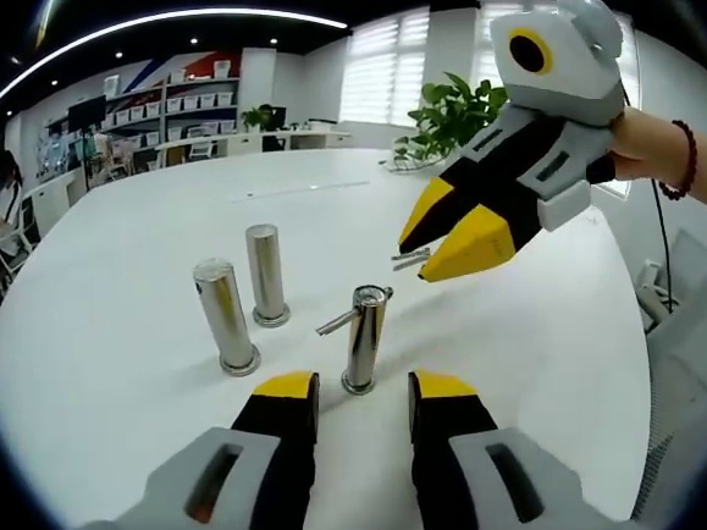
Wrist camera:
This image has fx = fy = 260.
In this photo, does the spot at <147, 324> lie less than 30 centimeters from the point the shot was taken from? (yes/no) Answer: Yes.
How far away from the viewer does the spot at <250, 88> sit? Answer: Depth: 404 centimeters.
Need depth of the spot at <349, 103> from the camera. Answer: It's 366 centimeters away.
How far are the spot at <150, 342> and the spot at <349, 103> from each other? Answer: 445 centimeters
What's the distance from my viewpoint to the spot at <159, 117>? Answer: I'd estimate 320 centimeters.
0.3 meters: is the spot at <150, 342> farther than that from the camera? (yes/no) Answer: No.
